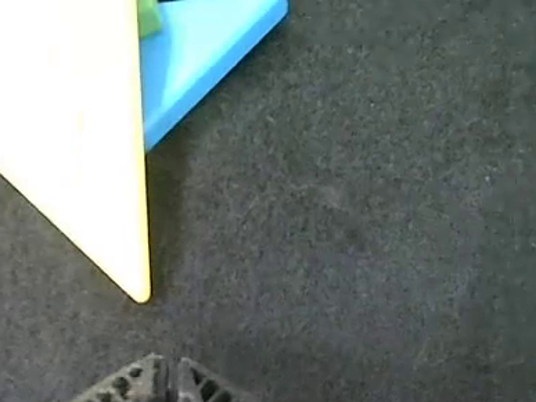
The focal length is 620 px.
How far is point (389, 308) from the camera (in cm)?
14.3
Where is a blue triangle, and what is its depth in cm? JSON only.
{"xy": [209, 32], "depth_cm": 13.8}
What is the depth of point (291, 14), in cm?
15.0
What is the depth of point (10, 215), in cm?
14.5
